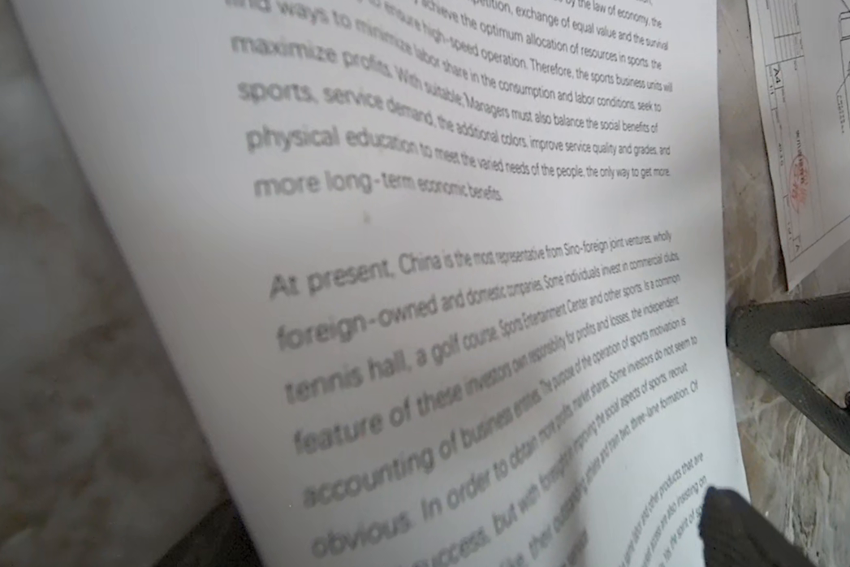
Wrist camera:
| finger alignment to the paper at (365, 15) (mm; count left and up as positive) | [+20, +73] |
